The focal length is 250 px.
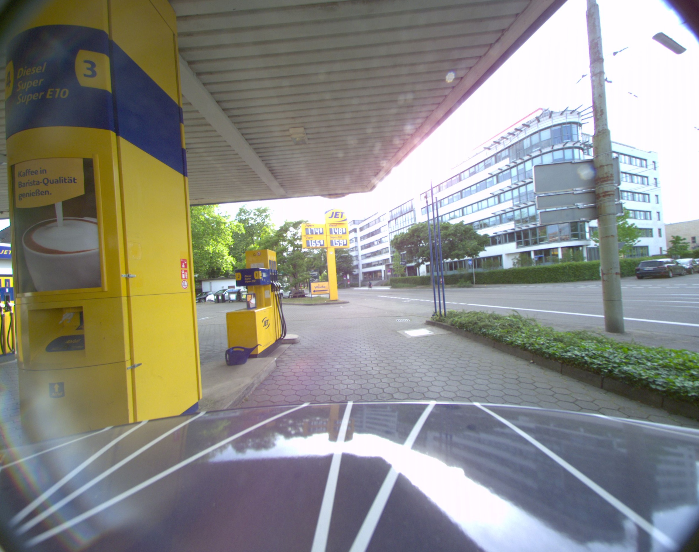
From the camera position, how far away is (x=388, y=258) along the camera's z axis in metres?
67.8

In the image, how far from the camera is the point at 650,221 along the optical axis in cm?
4393

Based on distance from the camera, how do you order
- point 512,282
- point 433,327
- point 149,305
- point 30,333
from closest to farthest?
1. point 30,333
2. point 149,305
3. point 433,327
4. point 512,282

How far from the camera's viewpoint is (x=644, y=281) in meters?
20.4

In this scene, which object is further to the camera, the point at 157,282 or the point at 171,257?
the point at 171,257

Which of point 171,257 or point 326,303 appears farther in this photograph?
point 326,303

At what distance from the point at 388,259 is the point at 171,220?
229ft

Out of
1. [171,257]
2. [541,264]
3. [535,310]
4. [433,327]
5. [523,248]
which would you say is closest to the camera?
[171,257]

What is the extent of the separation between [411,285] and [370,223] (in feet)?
136

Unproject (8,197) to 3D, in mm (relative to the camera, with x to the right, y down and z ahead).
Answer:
(-2422, -576, 1738)

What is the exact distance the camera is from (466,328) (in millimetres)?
6338

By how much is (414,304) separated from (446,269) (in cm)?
3424

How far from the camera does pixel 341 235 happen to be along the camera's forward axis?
2116 centimetres

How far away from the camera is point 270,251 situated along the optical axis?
86.7 ft

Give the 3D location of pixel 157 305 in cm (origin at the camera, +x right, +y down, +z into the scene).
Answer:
(-182, 25, 232)

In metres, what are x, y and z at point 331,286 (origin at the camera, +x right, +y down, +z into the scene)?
(-1.64, 0.70, 20.84)

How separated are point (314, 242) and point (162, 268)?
60.0 ft

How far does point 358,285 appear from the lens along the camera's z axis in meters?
68.1

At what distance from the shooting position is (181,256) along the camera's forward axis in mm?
2653

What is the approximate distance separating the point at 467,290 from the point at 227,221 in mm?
33490

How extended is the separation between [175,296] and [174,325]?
0.30 metres

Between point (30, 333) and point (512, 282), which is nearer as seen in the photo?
point (30, 333)

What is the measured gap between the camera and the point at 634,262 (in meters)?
24.9
